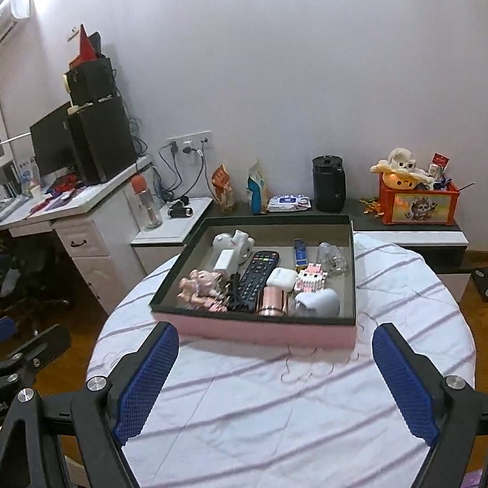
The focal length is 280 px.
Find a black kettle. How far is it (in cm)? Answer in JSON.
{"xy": [328, 184], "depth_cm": 113.1}
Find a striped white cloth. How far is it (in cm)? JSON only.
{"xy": [279, 418], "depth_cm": 27.0}
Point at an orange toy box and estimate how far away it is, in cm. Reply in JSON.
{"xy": [417, 205], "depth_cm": 101.5}
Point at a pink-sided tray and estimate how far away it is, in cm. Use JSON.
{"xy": [261, 330], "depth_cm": 34.0}
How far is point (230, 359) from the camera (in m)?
0.344
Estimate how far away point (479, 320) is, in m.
1.052
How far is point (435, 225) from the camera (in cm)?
104.0
